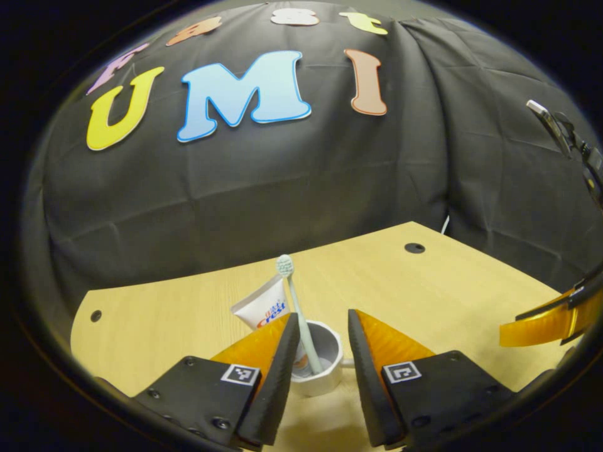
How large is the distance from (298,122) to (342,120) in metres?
0.145

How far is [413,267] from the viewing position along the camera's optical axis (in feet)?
1.274

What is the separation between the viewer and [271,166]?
0.550 metres

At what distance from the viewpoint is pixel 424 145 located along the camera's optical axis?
2.031ft

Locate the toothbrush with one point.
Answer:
[296,307]

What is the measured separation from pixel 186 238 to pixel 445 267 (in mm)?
683

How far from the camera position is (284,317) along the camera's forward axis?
0.132 meters

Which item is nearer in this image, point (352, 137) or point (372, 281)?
point (372, 281)

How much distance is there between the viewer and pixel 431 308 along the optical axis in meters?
0.267

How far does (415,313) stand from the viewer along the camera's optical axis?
0.875ft

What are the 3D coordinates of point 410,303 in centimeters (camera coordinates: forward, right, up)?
(29.3, 19.0, -15.6)

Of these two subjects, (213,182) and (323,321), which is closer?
(323,321)

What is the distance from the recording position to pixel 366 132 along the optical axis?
58.7cm

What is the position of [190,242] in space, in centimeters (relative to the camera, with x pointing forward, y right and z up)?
(52.5, -32.7, -5.3)

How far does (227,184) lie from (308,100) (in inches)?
15.06

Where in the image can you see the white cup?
(315, 367)

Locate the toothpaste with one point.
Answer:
[262,306]

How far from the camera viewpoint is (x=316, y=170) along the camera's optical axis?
58.6 centimetres

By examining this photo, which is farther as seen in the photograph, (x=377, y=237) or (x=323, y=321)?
(x=377, y=237)

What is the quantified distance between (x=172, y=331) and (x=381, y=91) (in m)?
0.978
